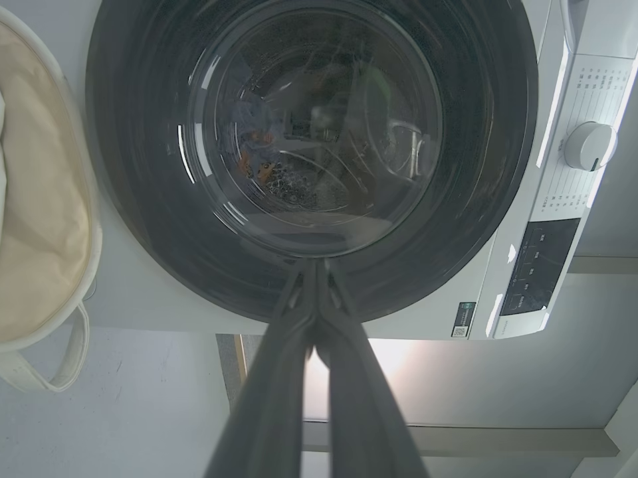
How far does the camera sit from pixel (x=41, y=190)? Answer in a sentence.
The camera depth at pixel (x=41, y=190) is 406 mm.

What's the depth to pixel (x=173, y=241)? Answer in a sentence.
The distance between the lens and pixel (x=173, y=241) is 449 mm.

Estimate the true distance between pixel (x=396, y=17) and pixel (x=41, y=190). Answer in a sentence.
distance from pixel (x=396, y=17) to pixel (x=41, y=190) is roughly 479 mm

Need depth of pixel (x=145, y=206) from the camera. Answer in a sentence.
From the lens, pixel (x=145, y=206) is about 423 mm away.

